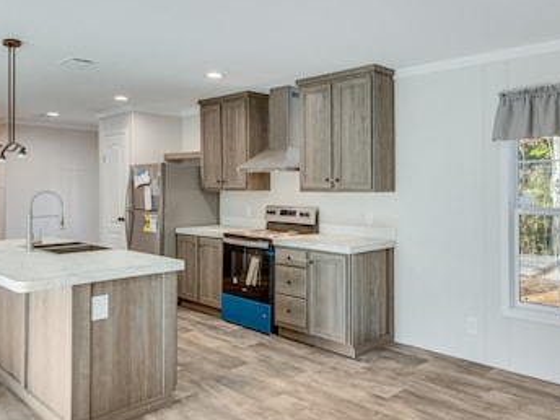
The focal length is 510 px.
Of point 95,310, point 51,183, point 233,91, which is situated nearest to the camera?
point 95,310

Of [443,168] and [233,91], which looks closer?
[443,168]

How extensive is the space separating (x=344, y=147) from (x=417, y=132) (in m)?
0.65

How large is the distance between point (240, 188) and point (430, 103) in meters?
2.36

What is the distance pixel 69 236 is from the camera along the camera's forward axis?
873 centimetres

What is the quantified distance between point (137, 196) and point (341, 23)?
3915mm

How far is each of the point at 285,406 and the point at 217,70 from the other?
9.17 feet

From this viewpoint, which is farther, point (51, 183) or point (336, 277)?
point (51, 183)

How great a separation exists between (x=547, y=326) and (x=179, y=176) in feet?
13.9

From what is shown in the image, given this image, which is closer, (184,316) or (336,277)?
(336,277)

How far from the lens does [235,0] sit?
2789mm

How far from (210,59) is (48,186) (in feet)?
18.1

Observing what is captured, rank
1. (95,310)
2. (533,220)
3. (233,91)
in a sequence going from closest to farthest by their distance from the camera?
(95,310)
(533,220)
(233,91)

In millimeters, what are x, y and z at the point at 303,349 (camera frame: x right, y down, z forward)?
(219, 1172, 4391)

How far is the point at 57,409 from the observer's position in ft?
10.2

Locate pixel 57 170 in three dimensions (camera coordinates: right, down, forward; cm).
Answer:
(-348, -66, 864)

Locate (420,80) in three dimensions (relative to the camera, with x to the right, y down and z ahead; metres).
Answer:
(1.19, -1.10, 4.14)

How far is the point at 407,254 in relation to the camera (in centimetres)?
431

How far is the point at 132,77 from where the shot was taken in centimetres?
485

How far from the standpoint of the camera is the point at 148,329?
10.7 ft

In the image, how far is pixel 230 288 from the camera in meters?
5.30

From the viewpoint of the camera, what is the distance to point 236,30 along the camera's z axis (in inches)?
131

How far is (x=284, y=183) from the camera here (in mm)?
5561
